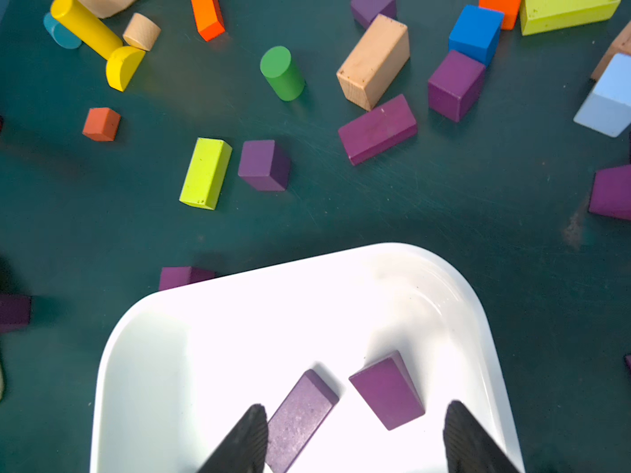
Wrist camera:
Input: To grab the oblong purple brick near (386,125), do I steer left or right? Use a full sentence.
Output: In this image, the oblong purple brick near (386,125) sits on the gripper's right.
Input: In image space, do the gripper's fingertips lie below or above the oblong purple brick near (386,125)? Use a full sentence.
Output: In the picture, the gripper's fingertips are below the oblong purple brick near (386,125).
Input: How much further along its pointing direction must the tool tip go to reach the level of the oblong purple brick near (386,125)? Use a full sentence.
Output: Depth-wise, along the approach, the oblong purple brick near (386,125) lies in front of the fingers by 19.5 cm.
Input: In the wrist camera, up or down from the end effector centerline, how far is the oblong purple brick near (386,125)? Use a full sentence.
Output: For the arm to point straight at the oblong purple brick near (386,125), its up/down shift in the gripper's own frame is 6.6 cm up.
